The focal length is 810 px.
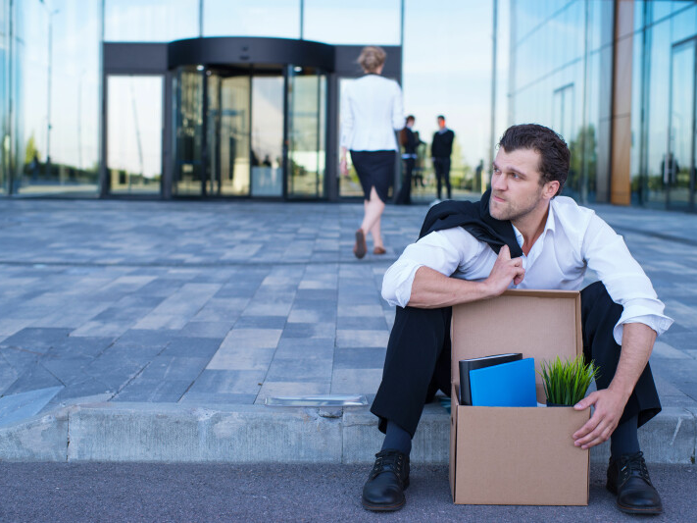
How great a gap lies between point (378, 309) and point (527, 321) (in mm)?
2356

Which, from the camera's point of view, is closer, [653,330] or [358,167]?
[653,330]

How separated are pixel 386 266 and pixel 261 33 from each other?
1268 centimetres

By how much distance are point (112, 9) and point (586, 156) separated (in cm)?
1121

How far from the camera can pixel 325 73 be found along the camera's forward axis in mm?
17671

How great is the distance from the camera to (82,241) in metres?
8.57

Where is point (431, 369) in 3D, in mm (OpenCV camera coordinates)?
(266, 344, 2592)

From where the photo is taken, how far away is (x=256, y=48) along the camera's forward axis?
16683 mm

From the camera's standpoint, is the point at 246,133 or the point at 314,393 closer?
the point at 314,393

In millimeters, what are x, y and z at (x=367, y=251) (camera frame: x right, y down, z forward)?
(182, -96, 7961)

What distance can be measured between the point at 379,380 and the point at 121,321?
5.86 feet

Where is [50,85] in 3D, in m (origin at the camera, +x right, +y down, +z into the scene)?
(-6.63, -3.90, 18.06)

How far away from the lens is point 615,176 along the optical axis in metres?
17.8

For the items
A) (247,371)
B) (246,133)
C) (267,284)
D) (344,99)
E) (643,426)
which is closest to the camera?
(643,426)

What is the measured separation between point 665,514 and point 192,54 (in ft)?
52.4

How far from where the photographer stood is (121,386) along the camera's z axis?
10.8 ft

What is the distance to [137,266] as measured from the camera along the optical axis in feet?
22.0

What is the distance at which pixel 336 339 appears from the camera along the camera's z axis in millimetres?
4172

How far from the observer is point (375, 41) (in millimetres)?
17955

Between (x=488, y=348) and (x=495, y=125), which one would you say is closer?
(x=488, y=348)

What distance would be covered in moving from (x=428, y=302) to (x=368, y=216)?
15.9 feet

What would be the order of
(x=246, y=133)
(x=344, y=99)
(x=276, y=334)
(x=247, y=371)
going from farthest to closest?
(x=246, y=133)
(x=344, y=99)
(x=276, y=334)
(x=247, y=371)

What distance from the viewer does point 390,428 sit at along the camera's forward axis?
2.60 metres
